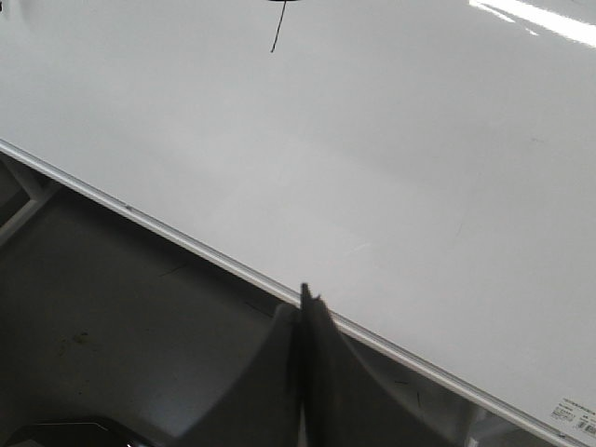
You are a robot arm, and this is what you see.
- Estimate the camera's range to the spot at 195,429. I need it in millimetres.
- approximately 65 mm
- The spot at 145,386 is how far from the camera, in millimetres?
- approximately 1117 mm
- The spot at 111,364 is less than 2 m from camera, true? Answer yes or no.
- yes
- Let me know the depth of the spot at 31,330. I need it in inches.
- approximately 46.2 in
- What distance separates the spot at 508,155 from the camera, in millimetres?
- approximately 374 mm
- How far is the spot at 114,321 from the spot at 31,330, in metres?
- approximately 0.201 m
